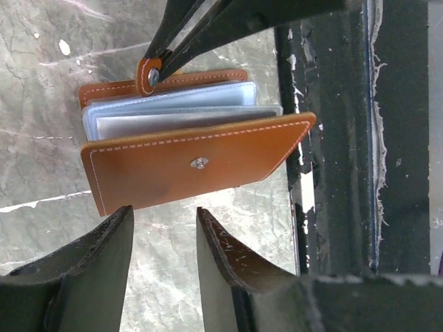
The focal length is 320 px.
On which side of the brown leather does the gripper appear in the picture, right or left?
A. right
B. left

A. right

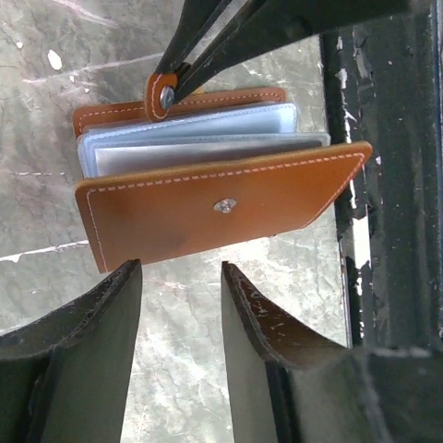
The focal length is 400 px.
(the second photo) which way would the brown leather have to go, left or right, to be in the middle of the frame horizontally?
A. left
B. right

B. right

